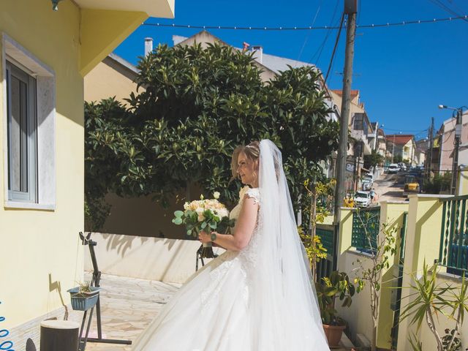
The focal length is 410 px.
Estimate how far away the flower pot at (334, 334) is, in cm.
500.8
